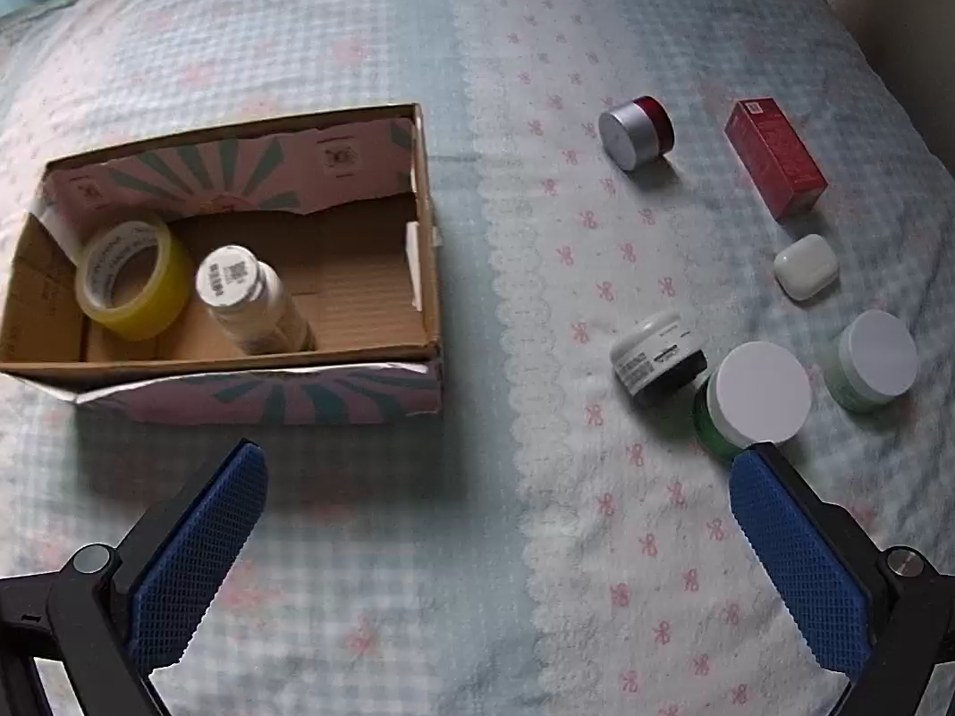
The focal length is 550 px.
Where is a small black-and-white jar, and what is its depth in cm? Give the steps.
Position in the image: (658, 358)
Endpoints: (618, 382), (692, 336)
Size in pixels = √((692 − 618)² + (382 − 336)²) = 87 px
Physical size ≈ 5.3 cm
Distance = focal length × physical size / size in pixels = 550 × 5.3 / 87 = 33.5 cm
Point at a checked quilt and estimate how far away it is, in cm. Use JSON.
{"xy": [502, 635], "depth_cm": 27.3}
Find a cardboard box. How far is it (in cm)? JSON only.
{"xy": [359, 358], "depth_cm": 26.4}
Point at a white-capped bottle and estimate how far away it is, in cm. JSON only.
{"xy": [251, 300], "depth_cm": 26.8}
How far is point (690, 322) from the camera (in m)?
0.364
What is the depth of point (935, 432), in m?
0.317
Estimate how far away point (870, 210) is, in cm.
41.2
